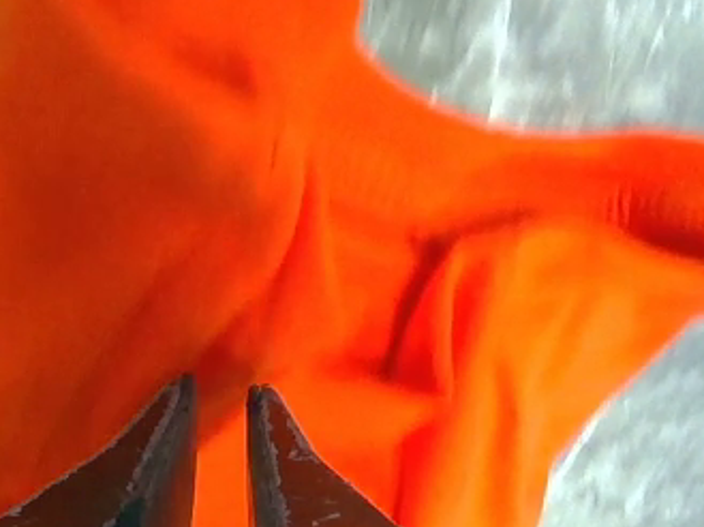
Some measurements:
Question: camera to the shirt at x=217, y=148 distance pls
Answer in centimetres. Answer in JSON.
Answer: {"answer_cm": 15.4}

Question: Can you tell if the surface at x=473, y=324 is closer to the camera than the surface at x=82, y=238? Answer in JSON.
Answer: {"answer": false}

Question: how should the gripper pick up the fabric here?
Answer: pinch a raised fold gently

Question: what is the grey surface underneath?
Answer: the grey surface is under the orange fabric.

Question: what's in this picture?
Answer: a crumpled bright orange piece of fabric lies on a shiny grey surface, with two dark gripper tips at the bottom edge.

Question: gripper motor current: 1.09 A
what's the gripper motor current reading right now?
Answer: the gripper motor current is 1.09 A.

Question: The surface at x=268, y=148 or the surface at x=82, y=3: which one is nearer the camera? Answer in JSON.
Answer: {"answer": "surface at x=82, y=3"}

